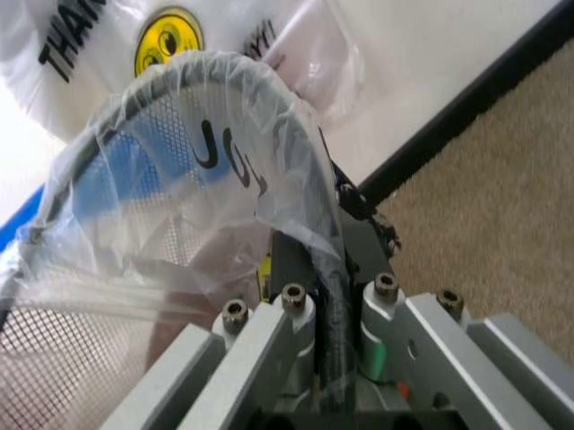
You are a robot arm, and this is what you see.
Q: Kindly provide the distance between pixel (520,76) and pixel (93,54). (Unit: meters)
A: 0.572 m
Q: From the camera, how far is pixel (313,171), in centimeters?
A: 10.8 cm
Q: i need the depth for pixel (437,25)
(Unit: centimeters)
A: 37.7 cm
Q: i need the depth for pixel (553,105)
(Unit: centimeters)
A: 38.7 cm
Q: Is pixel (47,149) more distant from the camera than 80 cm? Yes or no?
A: no
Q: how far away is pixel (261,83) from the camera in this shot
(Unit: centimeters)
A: 11.6 cm
